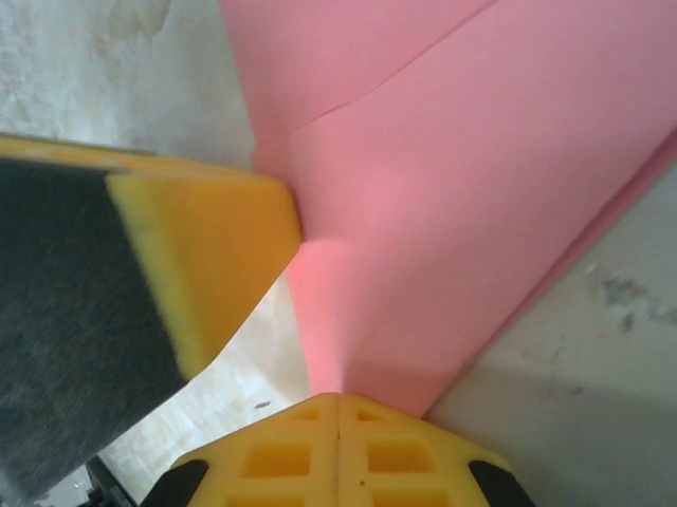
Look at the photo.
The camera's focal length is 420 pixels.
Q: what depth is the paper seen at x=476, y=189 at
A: 6.3 cm
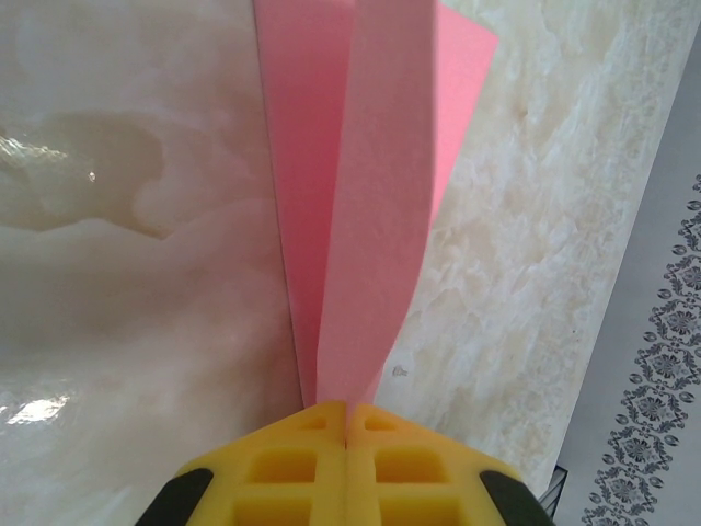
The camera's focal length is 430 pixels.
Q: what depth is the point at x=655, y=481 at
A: 55.6 cm
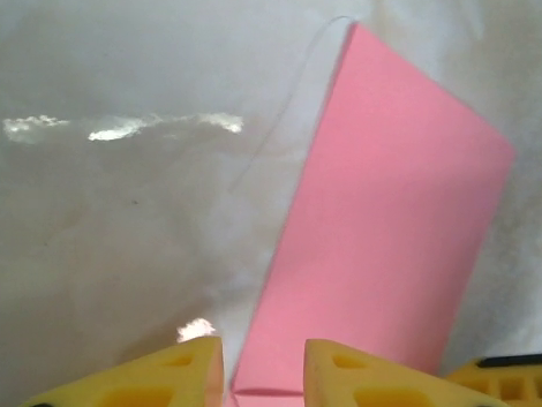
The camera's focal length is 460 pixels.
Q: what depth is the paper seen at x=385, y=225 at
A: 13.6 cm
